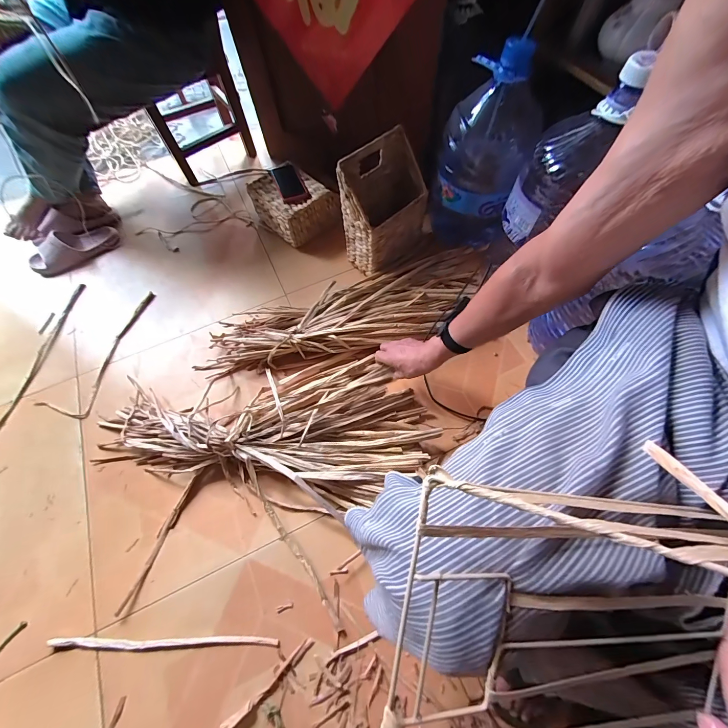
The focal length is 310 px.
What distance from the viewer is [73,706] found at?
21.68 inches

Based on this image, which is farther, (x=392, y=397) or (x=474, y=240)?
(x=474, y=240)

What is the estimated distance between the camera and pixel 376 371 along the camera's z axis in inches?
28.77

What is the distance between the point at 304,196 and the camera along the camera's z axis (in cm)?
91.2

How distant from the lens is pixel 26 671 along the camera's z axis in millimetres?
572

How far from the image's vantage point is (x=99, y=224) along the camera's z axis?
103.4 cm

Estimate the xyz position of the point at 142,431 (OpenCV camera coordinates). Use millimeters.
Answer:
(-520, 158, 732)

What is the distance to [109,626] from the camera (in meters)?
0.596

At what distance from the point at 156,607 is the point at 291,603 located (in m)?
0.262

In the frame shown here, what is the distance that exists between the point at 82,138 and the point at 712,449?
135.3cm

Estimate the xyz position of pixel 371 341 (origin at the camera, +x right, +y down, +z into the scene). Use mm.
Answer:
(19, -57, 802)

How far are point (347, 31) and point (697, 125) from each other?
0.914 metres

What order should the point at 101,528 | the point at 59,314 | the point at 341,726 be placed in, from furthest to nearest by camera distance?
the point at 59,314 → the point at 101,528 → the point at 341,726

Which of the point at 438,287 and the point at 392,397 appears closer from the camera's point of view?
the point at 392,397

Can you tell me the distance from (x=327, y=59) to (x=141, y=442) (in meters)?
1.079

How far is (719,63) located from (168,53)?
3.752 ft

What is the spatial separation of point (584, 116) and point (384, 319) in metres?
0.540

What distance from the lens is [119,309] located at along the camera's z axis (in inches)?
36.13

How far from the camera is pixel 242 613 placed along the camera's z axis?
1.971ft

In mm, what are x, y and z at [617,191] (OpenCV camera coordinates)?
(194, -131, 238)

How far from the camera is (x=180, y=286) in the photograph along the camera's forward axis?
0.959 metres

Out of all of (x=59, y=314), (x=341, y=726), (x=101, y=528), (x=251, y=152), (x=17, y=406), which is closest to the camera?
(x=341, y=726)

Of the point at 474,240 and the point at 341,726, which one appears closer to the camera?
the point at 341,726
